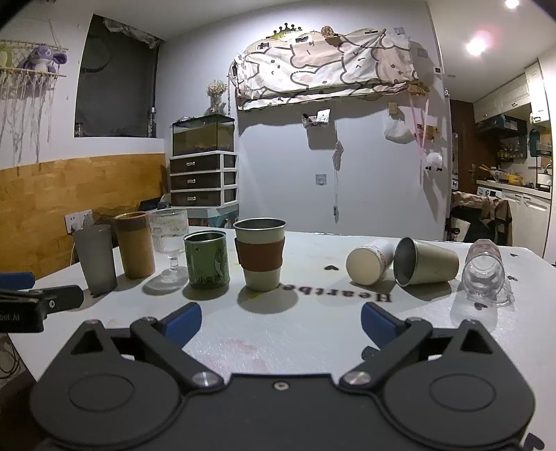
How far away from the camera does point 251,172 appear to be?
1370mm

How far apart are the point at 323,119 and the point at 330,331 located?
3.640 ft

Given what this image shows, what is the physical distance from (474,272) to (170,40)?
6.816ft

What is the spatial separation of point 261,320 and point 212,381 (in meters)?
0.274

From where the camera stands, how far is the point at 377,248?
0.394 meters

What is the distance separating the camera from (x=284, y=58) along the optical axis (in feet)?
3.650

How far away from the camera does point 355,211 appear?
4.113 feet

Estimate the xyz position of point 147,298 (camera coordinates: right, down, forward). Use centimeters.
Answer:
(-21.7, 9.3, 36.4)

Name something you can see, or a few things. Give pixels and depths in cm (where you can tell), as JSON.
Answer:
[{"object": "cream cup", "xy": [367, 265], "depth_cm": 39.0}, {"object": "white table", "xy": [313, 250], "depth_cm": 58.7}, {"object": "steel cup", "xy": [429, 265], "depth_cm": 35.4}, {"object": "clear glass jar", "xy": [485, 272]}]

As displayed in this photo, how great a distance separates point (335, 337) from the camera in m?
0.279

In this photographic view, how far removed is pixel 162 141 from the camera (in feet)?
4.846

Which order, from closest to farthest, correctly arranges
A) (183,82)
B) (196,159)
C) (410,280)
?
(410,280), (196,159), (183,82)

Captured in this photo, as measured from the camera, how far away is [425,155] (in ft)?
3.438

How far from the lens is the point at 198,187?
4.063 feet

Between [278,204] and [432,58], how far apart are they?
116.1cm

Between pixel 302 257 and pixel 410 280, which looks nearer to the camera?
pixel 410 280

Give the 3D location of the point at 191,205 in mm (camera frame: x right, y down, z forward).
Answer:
(-480, -184, 1272)

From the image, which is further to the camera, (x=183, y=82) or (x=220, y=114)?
(x=183, y=82)
